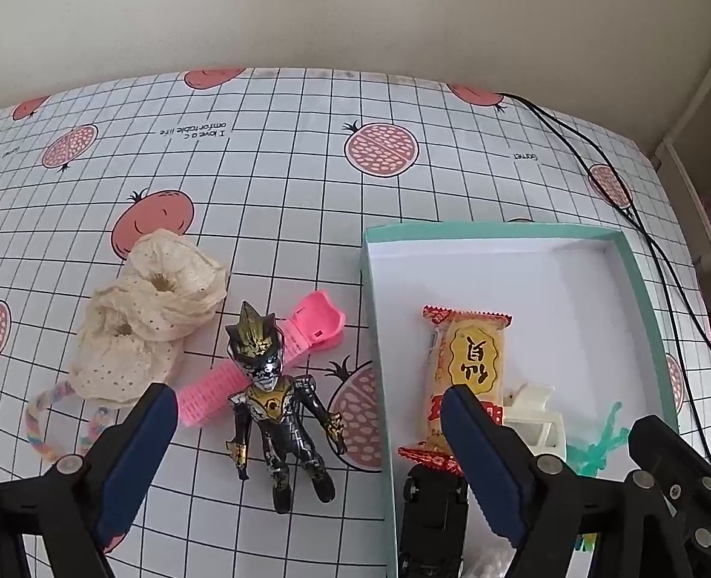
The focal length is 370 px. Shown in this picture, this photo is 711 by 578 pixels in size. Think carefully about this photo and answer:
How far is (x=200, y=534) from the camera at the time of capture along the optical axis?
0.553 ft

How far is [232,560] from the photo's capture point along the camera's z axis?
16.4 cm

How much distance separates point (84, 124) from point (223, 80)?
0.169m

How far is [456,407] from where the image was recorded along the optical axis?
0.101m

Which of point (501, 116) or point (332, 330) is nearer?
point (332, 330)

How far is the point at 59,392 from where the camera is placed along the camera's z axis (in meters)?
0.170

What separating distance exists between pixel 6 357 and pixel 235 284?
20.5 cm

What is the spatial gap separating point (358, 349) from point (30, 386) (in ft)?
0.792

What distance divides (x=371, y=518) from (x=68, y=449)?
20.0 cm

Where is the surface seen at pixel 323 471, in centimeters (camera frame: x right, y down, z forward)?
(-1.5, 9.5, 17.8)

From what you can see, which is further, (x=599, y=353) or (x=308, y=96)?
(x=308, y=96)

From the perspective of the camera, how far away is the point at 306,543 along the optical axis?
0.175m

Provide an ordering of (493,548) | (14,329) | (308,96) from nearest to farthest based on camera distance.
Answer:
1. (493,548)
2. (14,329)
3. (308,96)

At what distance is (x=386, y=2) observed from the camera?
33.0 cm

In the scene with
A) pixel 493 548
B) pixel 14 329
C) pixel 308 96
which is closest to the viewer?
pixel 493 548

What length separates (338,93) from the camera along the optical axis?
0.340 meters

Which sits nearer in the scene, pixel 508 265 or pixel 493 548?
pixel 493 548

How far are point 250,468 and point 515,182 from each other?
0.309 m

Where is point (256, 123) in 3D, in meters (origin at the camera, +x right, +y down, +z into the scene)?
(-0.088, -0.154, 0.311)

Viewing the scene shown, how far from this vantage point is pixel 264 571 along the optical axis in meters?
0.164

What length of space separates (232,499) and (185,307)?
116 mm

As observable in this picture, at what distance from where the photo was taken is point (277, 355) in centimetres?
16.5

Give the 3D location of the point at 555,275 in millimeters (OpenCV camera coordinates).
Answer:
(159, -10, 265)
